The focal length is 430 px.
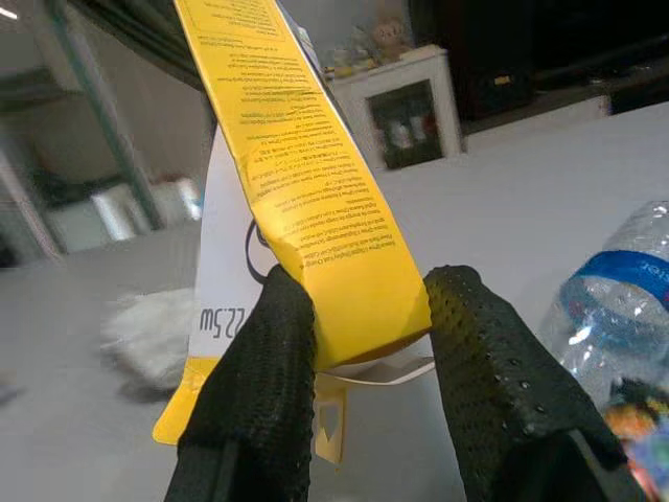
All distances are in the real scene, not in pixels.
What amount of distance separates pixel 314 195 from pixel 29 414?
0.386m

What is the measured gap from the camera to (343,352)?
9.7 centimetres

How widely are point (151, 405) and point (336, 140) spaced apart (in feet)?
0.920

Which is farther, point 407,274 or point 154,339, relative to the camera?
point 154,339

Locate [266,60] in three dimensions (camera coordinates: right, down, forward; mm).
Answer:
(-24, -63, 141)

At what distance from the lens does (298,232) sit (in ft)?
0.360

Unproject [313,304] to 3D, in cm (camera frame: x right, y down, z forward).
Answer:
(-0.6, 1.2, 9.7)

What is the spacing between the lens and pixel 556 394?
0.060 meters

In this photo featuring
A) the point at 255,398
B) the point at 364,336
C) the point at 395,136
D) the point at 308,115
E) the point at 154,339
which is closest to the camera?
the point at 255,398

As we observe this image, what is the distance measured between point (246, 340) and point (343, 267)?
1.58 inches

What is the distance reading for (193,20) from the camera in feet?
0.449

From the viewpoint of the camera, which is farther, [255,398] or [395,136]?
[395,136]

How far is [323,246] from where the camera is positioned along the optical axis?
108 millimetres

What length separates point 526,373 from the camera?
2.47 inches

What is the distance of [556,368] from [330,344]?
48 millimetres

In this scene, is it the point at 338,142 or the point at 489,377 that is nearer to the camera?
the point at 489,377

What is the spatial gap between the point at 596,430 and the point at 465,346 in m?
0.023

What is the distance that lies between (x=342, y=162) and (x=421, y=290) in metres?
0.046

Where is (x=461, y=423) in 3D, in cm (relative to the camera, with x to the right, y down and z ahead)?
(2.2, 3.1, 7.6)

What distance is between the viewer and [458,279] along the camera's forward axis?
90 millimetres

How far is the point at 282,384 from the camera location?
6.4cm

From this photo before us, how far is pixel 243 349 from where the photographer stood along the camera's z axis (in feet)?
0.228

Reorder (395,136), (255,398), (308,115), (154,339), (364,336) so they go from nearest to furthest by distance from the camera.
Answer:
(255,398), (364,336), (308,115), (154,339), (395,136)
